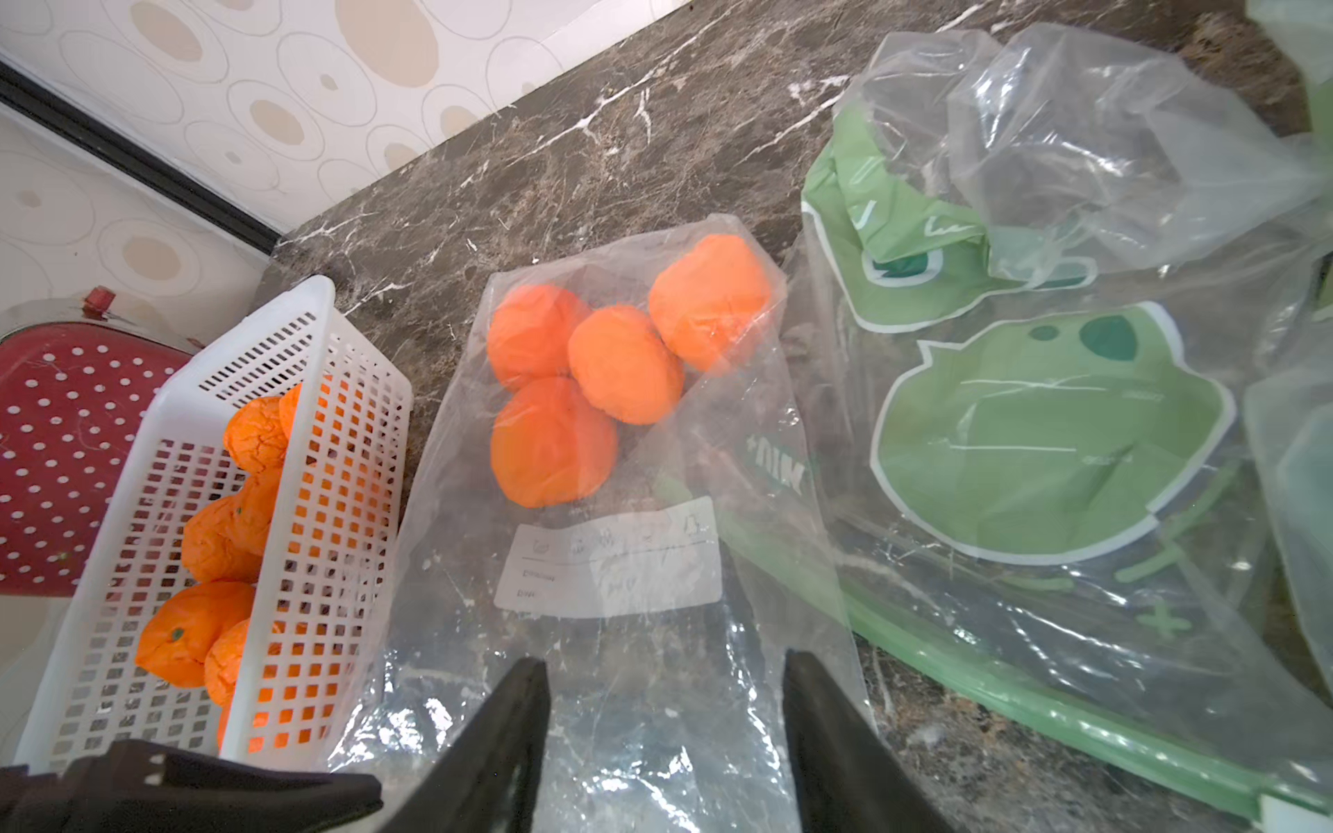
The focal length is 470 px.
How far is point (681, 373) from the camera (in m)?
0.272
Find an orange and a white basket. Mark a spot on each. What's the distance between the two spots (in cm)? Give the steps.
Orange: at (552, 438), depth ≈ 27.0 cm
White basket: at (354, 513), depth ≈ 33.2 cm
Offset in the image plane ≈ 16.6 cm
Depth offset = 33.2 − 27.0 = 6.2 cm
Distance = √(offset in the image plane² + depth offset²) = √(16.6² + 6.2²) = 17.7 cm
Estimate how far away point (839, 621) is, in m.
0.220
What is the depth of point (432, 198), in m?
0.552
